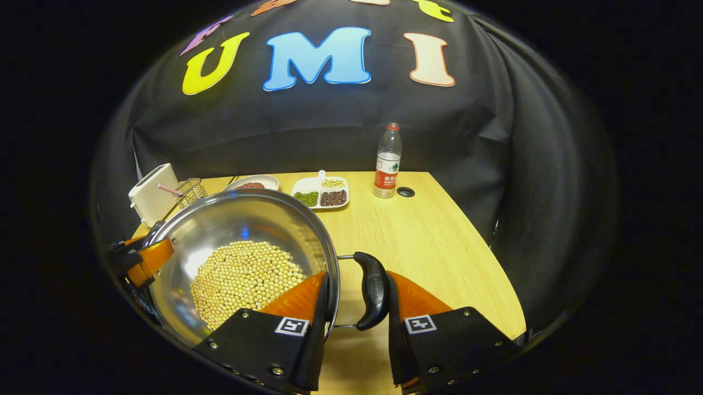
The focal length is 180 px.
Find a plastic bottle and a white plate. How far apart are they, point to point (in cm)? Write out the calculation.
Plastic bottle: at (389, 144), depth ≈ 40.6 cm
White plate: at (308, 184), depth ≈ 52.8 cm
Offset across the image ≈ 24.4 cm
Depth offset = 52.8 - 40.6 = 12.2 cm
Distance = √(offset across the image² + depth offset²) = √(24.4² + 12.2²) = 27.3 cm
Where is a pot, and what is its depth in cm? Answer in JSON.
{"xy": [255, 214], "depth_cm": 22.0}
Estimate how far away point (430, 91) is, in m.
0.44
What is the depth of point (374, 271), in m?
0.12
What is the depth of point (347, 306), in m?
0.23
